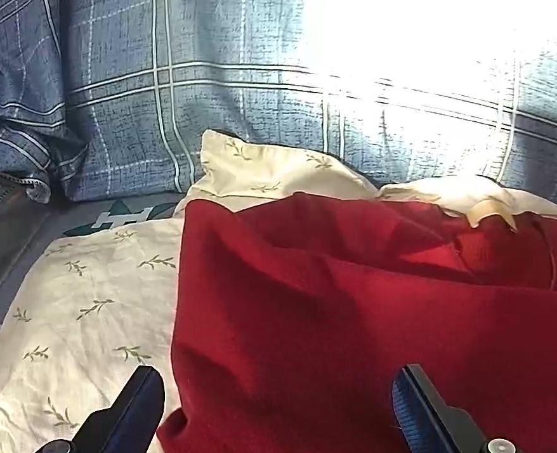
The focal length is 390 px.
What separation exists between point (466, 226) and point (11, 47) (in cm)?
46.0

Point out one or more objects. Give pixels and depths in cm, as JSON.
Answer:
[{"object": "dark red sweater", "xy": [399, 329], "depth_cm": 20.0}, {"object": "large blue plaid pillow", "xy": [335, 56], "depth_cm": 29.6}, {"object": "cream leaf-print sheet", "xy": [63, 329], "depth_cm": 21.6}]

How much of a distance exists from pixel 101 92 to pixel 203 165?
124 millimetres

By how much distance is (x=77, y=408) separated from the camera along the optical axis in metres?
0.174

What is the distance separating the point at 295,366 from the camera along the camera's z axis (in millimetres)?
169

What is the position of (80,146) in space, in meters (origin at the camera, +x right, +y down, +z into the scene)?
(-0.197, -0.084, 0.354)

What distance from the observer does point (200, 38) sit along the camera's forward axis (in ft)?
0.984

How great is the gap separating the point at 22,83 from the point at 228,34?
20.8 cm

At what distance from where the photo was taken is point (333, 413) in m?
0.151

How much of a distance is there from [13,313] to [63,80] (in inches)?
8.83

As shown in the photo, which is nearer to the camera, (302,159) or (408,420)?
(408,420)

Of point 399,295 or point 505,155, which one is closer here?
point 399,295

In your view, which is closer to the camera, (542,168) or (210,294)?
(210,294)

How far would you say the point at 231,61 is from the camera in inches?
12.13

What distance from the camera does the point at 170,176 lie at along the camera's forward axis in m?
0.361

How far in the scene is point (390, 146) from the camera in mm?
322

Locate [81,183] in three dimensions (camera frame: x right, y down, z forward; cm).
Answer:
(-20.1, -4.8, 36.5)

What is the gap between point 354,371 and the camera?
178 millimetres
